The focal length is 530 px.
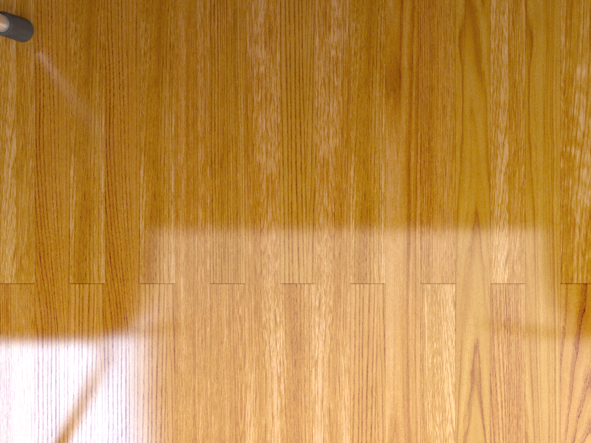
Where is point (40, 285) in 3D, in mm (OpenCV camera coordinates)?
(-190, 48, 392)

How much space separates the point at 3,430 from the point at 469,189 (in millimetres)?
390

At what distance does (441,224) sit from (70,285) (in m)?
0.28

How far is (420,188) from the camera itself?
39cm

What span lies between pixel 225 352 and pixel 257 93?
19cm

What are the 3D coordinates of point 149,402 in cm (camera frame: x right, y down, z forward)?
(-11, 13, 39)

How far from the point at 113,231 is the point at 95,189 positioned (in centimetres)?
3

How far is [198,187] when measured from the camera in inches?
15.5

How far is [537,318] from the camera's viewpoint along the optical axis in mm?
393

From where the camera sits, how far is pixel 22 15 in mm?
392

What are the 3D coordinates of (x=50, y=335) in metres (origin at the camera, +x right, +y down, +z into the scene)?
(-0.18, 0.08, 0.39)

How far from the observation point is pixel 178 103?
1.29ft

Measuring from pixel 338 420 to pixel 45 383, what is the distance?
0.22 meters

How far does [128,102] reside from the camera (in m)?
0.39

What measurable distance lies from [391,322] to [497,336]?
8 cm

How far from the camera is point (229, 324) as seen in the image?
0.39 m

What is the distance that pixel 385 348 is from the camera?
39cm

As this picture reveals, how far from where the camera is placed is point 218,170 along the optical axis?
0.39 metres
